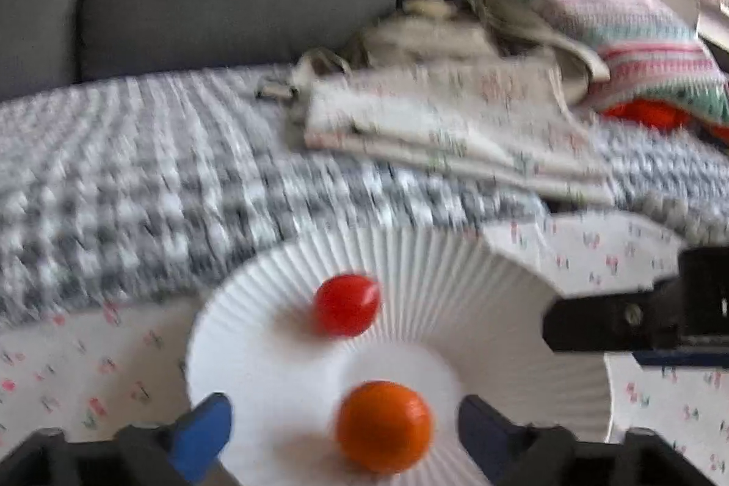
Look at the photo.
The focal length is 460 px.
Relative to the camera, the orange sits at a depth of 17.1 centimetres.
Relative to the camera, the tomato sits at a depth of 24.9 centimetres.
Relative to the camera, the grey checked blanket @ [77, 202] sits at a depth of 28.9 centimetres.
The estimated width of the tomato is 3.8 centimetres.
